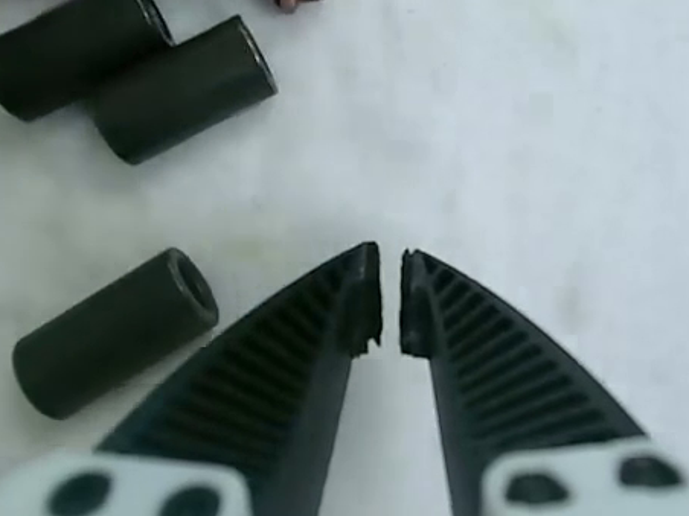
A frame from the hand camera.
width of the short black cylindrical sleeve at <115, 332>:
1.7 centimeters
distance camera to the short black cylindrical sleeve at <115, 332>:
13.1 centimeters
